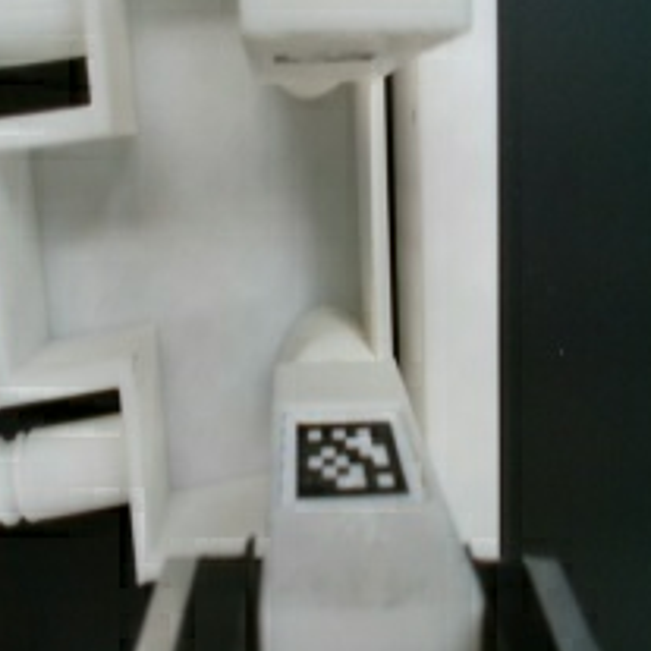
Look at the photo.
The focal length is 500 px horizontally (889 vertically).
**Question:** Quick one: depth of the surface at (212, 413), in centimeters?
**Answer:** 15.5

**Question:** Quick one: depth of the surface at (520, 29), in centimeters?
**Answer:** 15.3

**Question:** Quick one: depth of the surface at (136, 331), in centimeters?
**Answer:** 14.4

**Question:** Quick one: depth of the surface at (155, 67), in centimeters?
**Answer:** 14.2

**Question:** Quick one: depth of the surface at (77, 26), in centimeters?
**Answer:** 12.5

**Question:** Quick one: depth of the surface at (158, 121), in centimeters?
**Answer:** 14.4

